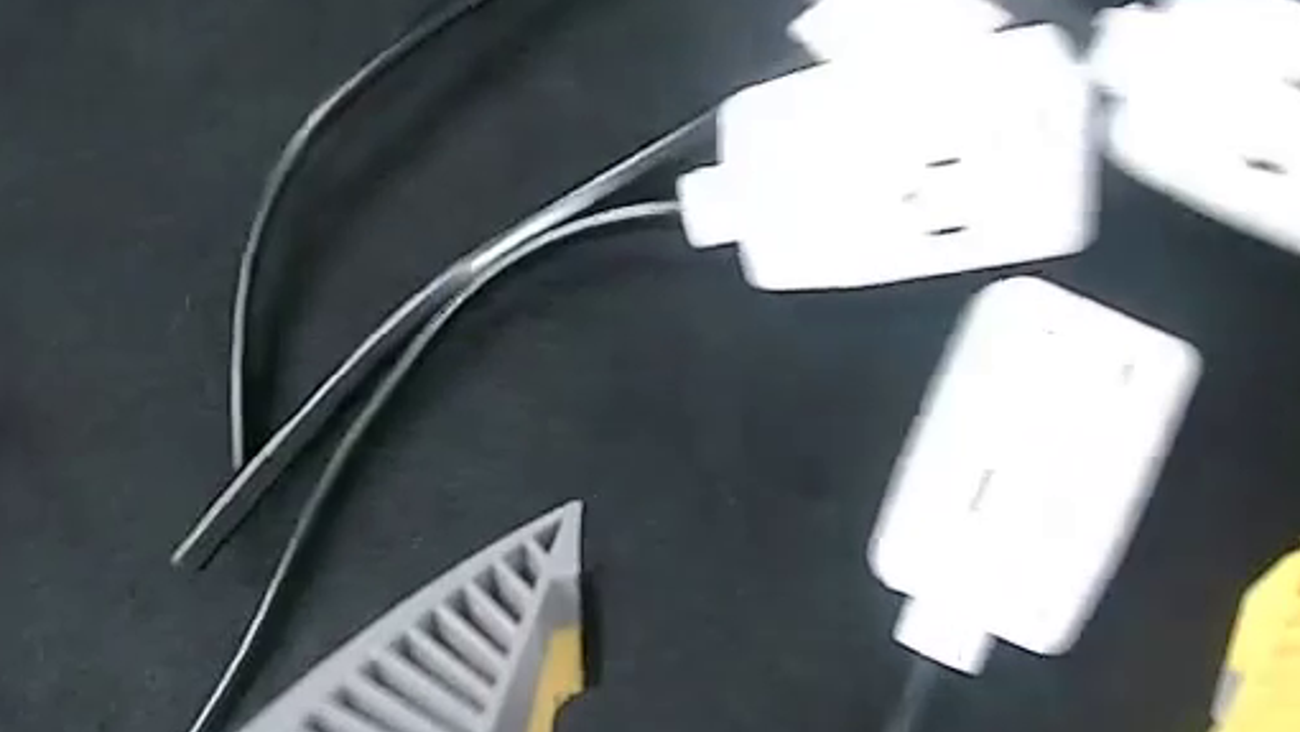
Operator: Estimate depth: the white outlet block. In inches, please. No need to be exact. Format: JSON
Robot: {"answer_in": 7}
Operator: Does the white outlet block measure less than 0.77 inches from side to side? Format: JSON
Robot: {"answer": false}
